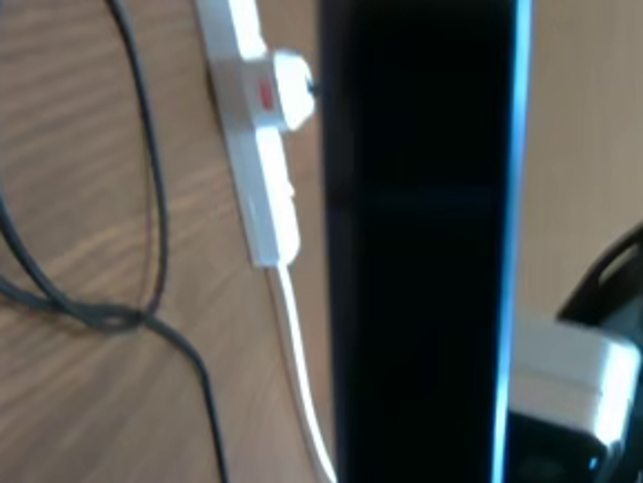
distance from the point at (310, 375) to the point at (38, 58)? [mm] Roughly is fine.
408
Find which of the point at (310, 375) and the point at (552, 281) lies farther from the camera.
point at (552, 281)
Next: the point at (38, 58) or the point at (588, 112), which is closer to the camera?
point at (38, 58)
